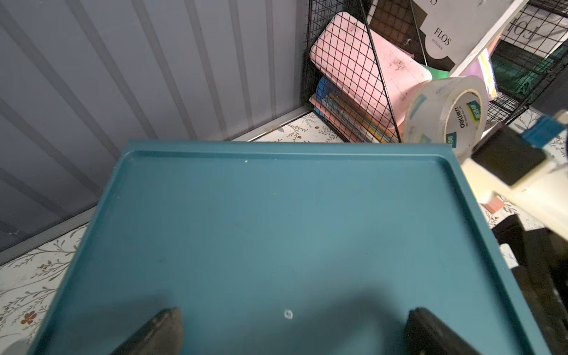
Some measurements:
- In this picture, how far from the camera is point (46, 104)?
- 28.9 cm
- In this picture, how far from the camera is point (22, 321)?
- 29.5 cm
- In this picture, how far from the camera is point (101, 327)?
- 9.7 cm
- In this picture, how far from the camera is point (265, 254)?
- 11.4 cm
